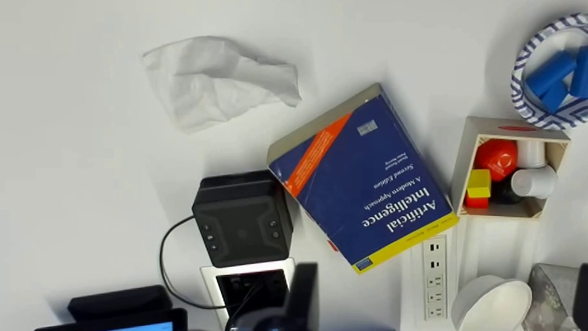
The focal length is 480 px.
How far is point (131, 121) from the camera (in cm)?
66.3
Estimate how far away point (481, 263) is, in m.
0.827
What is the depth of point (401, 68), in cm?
64.3
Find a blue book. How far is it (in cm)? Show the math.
Position in the image: (345, 162)
Endpoints: (310, 215), (417, 152)
Size in pixels = sqrt((417 - 310)**2 + (215 - 152)**2) = 124 px
Physical size ~ 18.3 cm
Depth = focal length * physical size / size in pixels = 480 * 18.3 / 124 = 70.8 cm
